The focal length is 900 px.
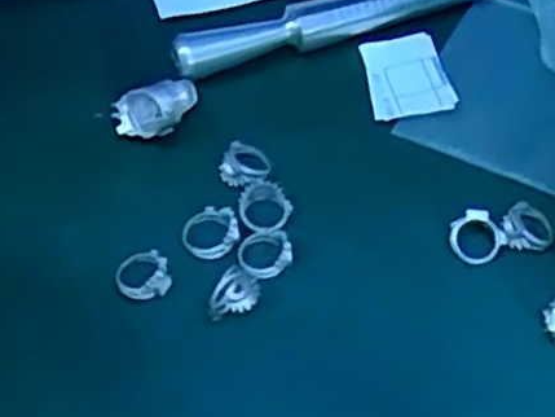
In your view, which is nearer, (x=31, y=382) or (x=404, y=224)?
(x=31, y=382)

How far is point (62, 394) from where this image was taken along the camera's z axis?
1.107 ft

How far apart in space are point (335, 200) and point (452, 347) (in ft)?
0.265

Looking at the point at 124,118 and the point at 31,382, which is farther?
the point at 124,118

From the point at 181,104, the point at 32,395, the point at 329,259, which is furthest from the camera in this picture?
the point at 181,104

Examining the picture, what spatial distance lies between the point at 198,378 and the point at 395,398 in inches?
2.88

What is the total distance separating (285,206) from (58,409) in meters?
0.123

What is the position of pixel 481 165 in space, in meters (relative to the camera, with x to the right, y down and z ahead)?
(0.090, -0.019, 0.400)

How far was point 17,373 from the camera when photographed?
0.341 meters

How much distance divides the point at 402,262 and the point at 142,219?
0.109 meters

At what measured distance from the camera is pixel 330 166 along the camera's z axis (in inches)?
15.64

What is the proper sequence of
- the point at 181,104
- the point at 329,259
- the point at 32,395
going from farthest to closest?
the point at 181,104 > the point at 329,259 > the point at 32,395

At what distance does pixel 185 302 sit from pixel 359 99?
0.132 metres

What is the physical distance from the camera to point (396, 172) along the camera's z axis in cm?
39.9

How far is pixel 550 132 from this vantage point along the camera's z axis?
0.408 metres

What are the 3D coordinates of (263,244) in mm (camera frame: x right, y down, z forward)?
(-6, 15, 370)

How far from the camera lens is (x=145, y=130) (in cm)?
40.2

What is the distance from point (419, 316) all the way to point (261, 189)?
85 millimetres

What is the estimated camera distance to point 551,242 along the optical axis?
37.3cm

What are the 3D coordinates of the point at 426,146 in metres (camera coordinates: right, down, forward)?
(0.067, -0.028, 0.406)

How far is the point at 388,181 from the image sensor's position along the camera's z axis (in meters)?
0.396

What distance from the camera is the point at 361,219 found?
0.384m

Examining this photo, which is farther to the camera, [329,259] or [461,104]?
[461,104]
